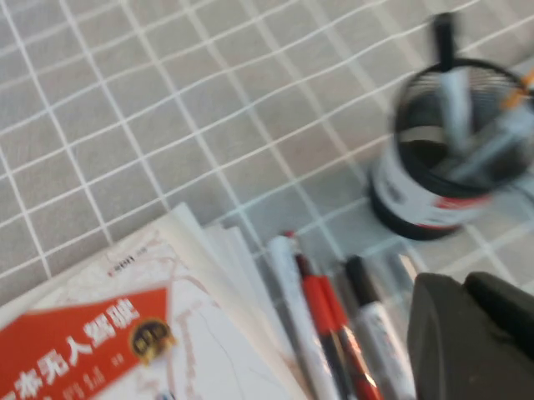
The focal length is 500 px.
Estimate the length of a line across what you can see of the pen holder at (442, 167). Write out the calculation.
Actual size ≈ 7.0 cm
Edge pixels: (393, 130), (518, 175)
Size in pixels = √((518 − 393)² + (175 − 130)²) = 133 px
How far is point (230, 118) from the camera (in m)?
0.42
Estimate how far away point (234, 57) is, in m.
0.44
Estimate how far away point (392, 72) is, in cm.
42.6
